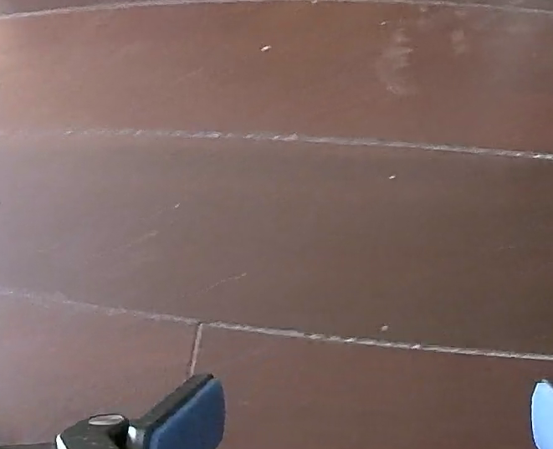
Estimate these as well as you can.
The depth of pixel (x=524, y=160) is 0.350 m.
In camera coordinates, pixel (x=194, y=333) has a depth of 0.354 m.
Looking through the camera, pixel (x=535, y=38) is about 0.386 m away.
